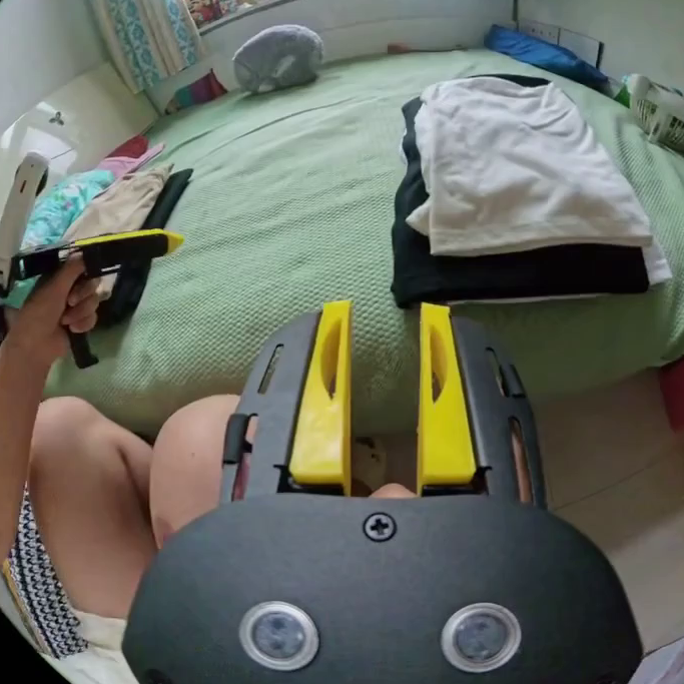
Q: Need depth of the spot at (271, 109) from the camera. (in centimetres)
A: Roughly 87.0 centimetres.
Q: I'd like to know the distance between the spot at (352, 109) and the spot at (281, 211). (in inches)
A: My estimate is 18.6 inches.
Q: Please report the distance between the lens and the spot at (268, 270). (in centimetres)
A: Depth: 40.8 centimetres.
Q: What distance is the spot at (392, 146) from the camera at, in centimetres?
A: The spot at (392, 146) sits about 48.0 centimetres away.
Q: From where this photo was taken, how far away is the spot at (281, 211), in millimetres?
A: About 471 millimetres.
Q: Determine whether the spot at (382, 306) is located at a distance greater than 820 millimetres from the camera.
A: No.
